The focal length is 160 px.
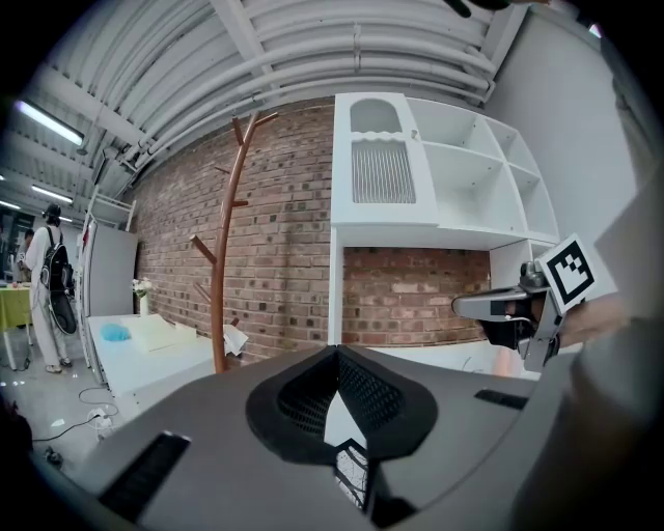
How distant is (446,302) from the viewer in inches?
25.04

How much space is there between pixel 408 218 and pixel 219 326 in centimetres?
57.3

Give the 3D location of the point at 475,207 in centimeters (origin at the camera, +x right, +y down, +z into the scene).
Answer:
(68.3, -28.4, 58.0)

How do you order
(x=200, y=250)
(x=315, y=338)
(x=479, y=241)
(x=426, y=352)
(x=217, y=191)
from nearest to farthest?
(x=200, y=250) → (x=479, y=241) → (x=426, y=352) → (x=315, y=338) → (x=217, y=191)

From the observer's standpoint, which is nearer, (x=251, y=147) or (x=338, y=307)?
(x=338, y=307)

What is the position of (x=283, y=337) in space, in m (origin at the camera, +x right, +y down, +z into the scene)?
(-0.250, 0.353, 0.718)

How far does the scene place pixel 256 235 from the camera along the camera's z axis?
79.6 centimetres

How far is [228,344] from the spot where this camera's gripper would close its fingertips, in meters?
0.403

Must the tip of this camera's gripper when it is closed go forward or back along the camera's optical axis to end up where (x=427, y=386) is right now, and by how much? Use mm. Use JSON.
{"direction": "back", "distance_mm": 60}

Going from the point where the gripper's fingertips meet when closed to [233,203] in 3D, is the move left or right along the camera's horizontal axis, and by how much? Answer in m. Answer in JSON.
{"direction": "left", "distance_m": 0.302}

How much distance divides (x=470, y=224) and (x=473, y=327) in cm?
50.1

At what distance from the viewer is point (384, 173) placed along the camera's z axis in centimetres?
41.3

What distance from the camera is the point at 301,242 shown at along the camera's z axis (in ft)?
2.487

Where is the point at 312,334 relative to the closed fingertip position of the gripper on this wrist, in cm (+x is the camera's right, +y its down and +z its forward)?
(-11.0, 26.9, 59.4)

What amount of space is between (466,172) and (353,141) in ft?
1.659

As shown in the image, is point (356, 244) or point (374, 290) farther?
point (374, 290)

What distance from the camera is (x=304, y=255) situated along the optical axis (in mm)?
749

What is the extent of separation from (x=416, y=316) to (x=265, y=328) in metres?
0.739

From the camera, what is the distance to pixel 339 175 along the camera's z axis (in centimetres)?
42.5

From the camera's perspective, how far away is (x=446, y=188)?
1.993ft

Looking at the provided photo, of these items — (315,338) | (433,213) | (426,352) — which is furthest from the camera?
(315,338)

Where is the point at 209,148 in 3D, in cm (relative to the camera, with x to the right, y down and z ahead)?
(-112.0, -105.5, 97.8)

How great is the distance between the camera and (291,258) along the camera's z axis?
756 mm

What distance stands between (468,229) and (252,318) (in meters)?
0.983

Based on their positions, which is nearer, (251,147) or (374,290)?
(374,290)

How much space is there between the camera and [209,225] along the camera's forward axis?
0.860m

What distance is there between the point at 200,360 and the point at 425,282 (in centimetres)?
107.5
